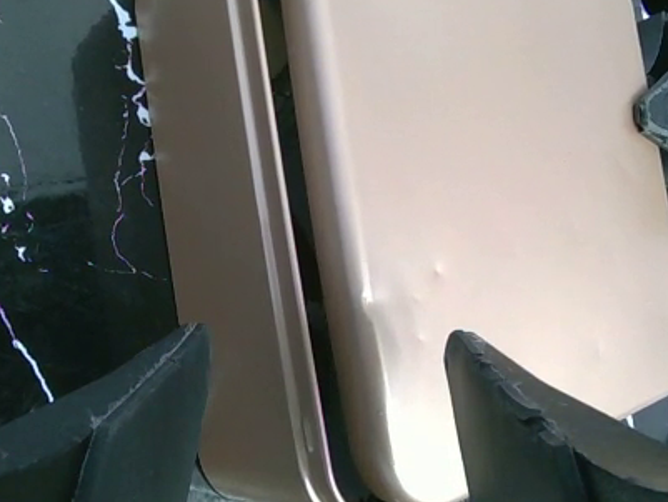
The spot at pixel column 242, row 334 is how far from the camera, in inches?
Around 6.9 inches.
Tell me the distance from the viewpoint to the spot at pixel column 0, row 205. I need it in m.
Around 0.175 metres.
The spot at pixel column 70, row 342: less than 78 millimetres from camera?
No.
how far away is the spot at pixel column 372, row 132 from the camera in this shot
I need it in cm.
Around 16.9 centimetres.
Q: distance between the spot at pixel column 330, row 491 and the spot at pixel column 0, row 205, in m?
Around 0.115 metres.
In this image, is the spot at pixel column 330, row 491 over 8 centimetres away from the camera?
Yes.
